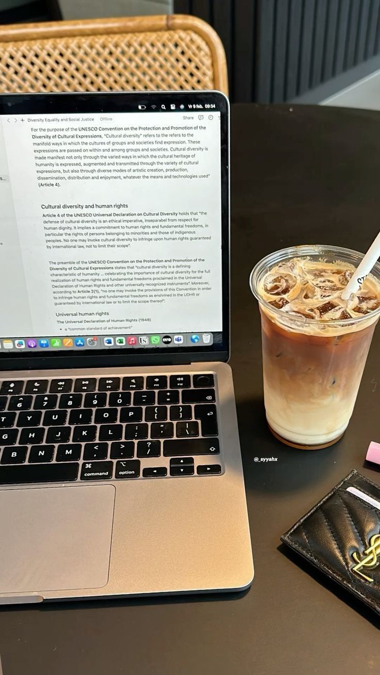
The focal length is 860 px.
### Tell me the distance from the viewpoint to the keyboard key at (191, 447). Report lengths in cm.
About 61.8 centimetres

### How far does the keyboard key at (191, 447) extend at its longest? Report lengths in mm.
About 40 millimetres

